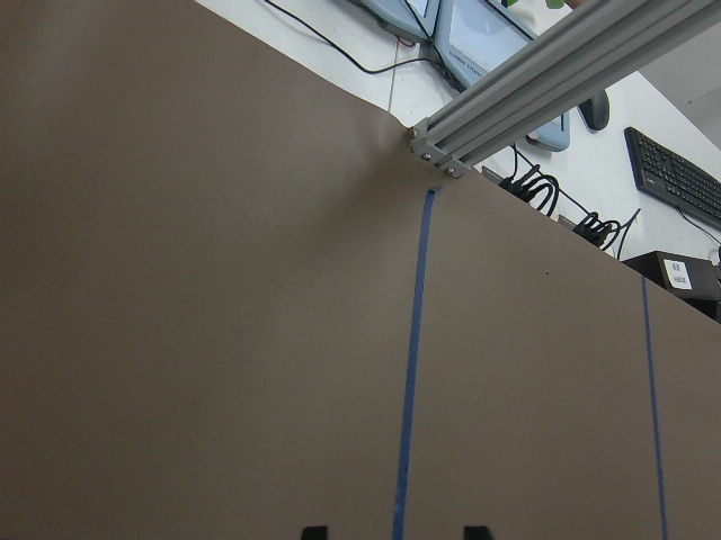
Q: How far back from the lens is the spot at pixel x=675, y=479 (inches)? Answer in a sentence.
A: The distance from the camera to the spot at pixel x=675, y=479 is 25.3 inches.
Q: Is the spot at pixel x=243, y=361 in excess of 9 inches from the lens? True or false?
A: true
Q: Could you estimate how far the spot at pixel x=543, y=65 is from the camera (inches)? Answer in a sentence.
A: The depth of the spot at pixel x=543, y=65 is 15.6 inches.
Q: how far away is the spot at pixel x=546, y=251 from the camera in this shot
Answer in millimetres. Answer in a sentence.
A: From the viewpoint of this photo, the spot at pixel x=546, y=251 is 615 millimetres away.
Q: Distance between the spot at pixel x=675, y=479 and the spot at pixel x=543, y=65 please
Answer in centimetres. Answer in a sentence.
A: distance from the spot at pixel x=675, y=479 to the spot at pixel x=543, y=65 is roughly 54.2 centimetres
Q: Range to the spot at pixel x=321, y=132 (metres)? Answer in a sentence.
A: Measured from the camera, the spot at pixel x=321, y=132 is 0.459 metres away.
